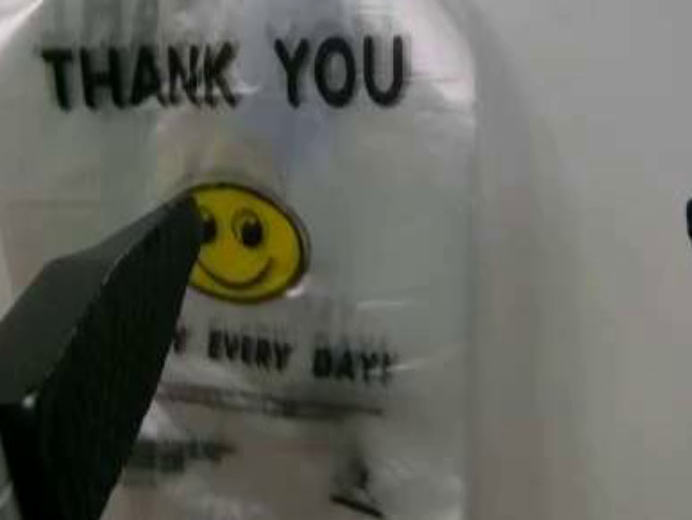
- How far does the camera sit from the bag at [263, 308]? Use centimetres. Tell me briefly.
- The bag at [263, 308] lies at roughly 38.6 centimeters from the camera.
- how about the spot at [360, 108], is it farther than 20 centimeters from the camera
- yes
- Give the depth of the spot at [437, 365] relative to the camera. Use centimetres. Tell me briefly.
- Along the camera's viewing axis, the spot at [437, 365] is 35.8 centimeters out.
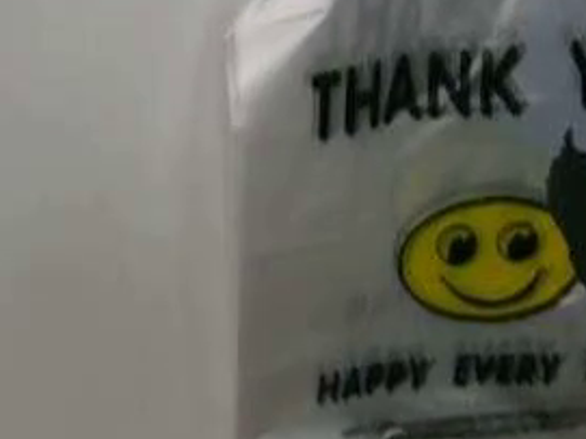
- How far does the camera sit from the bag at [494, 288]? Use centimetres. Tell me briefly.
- The bag at [494, 288] lies at roughly 44.8 centimeters from the camera.
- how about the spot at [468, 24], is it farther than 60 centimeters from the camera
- no
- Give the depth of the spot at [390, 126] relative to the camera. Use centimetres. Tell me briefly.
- Along the camera's viewing axis, the spot at [390, 126] is 41.4 centimeters out.
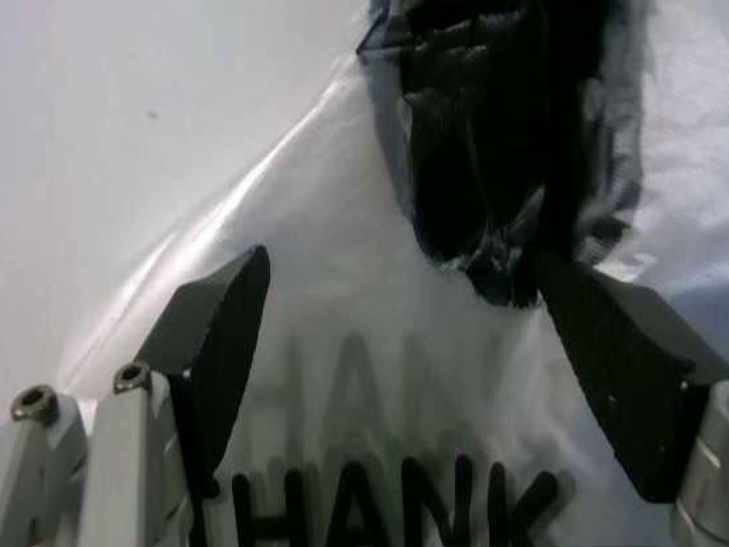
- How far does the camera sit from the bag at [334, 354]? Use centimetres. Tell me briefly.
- The bag at [334, 354] lies at roughly 13.3 centimeters from the camera.
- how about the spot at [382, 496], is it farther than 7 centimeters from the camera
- yes
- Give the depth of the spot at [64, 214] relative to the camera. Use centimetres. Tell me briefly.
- Along the camera's viewing axis, the spot at [64, 214] is 18.5 centimeters out.
